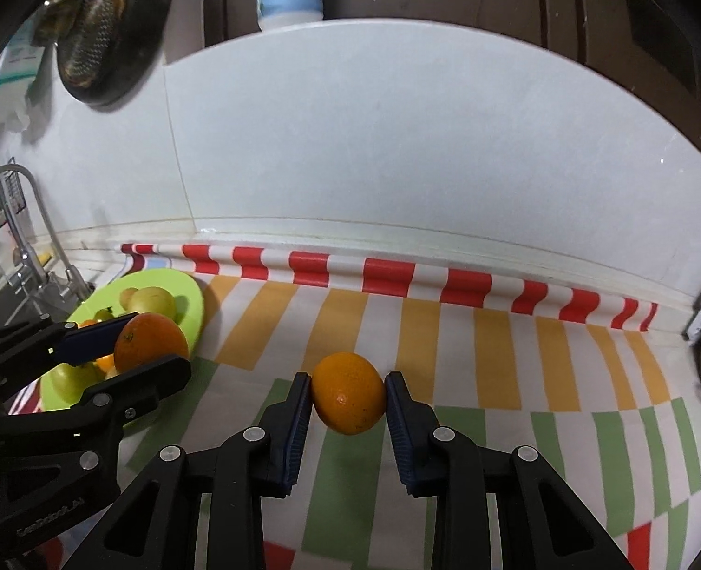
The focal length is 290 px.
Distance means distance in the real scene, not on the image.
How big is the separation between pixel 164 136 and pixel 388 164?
0.240 m

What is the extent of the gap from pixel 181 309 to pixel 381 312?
0.622 ft

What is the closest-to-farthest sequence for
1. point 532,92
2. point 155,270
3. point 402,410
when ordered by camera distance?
1. point 402,410
2. point 532,92
3. point 155,270

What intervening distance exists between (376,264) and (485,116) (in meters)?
0.159

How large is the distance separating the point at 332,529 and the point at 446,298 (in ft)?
0.704

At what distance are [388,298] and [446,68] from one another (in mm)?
210

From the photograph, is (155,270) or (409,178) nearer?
(409,178)

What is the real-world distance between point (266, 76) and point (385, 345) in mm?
248

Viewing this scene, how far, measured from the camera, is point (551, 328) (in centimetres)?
23.3

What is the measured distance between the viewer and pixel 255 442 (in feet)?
0.231

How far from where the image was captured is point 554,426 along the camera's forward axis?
156mm

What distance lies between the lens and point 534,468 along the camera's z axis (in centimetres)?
5.4

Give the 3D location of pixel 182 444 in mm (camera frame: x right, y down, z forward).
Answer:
(-118, 109, 152)

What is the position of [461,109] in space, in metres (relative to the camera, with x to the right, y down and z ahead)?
(0.085, -0.136, 0.179)

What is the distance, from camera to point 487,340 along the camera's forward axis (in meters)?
0.226

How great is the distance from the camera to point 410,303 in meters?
0.263

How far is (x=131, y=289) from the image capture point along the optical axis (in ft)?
0.810

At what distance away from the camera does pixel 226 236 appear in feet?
0.954

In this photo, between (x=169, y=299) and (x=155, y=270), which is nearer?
(x=169, y=299)

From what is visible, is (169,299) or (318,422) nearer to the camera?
(318,422)

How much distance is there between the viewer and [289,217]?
0.896ft

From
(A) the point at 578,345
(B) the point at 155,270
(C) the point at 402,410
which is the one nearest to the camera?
(C) the point at 402,410

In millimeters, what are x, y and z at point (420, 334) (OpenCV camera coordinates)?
(59, 41, 234)
